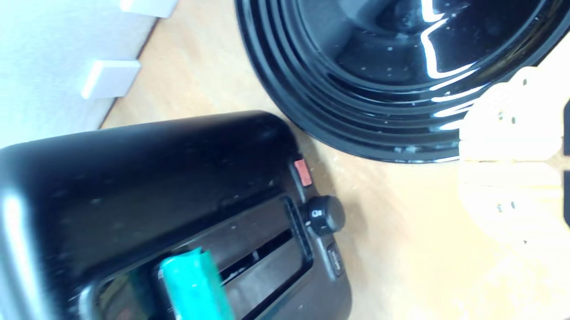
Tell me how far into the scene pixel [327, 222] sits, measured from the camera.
About 25.5cm.
